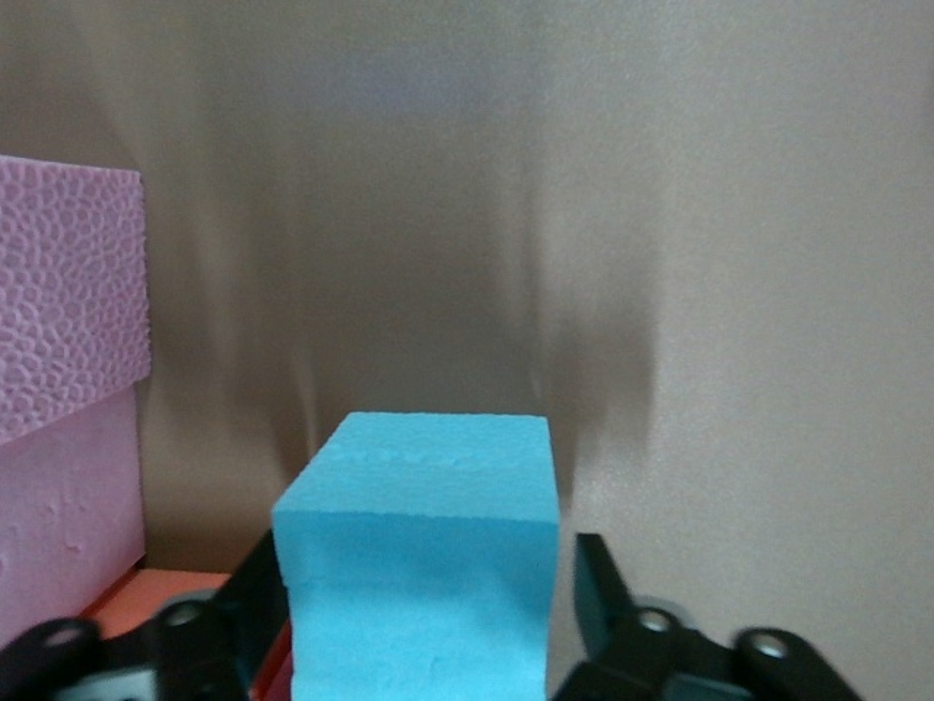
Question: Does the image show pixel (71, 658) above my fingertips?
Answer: no

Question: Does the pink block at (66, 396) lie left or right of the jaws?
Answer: left

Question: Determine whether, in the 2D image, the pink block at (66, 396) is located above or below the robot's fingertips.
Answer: above

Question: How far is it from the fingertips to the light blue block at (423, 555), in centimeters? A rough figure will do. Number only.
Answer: 6

